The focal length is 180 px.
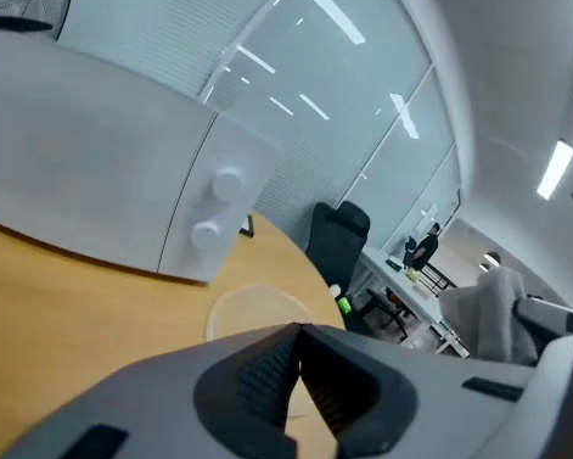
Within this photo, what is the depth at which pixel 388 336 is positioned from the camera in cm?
182.1

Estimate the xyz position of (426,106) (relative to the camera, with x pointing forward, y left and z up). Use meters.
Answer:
(1.147, -1.158, 1.055)

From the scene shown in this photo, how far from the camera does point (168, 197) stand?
0.205 metres

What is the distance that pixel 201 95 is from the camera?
2.176ft

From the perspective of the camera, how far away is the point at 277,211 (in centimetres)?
116.1

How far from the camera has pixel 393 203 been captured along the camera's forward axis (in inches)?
64.75

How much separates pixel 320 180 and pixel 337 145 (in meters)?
0.249

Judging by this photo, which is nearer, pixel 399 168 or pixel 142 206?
pixel 142 206

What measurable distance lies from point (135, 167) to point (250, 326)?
28.0 centimetres

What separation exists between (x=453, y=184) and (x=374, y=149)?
2008 mm

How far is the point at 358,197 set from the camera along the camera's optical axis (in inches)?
54.85

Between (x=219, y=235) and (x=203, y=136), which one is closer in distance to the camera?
(x=203, y=136)

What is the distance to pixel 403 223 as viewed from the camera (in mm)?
1935

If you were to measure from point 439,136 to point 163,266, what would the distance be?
7.597 feet

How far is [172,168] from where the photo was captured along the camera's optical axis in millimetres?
190

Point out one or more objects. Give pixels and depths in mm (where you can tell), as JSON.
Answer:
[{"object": "cloth", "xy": [500, 313]}, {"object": "plate", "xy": [257, 306], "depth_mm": 331}]

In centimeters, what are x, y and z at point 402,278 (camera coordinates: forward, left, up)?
(135.6, -97.5, -40.8)

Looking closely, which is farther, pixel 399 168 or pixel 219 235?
pixel 399 168
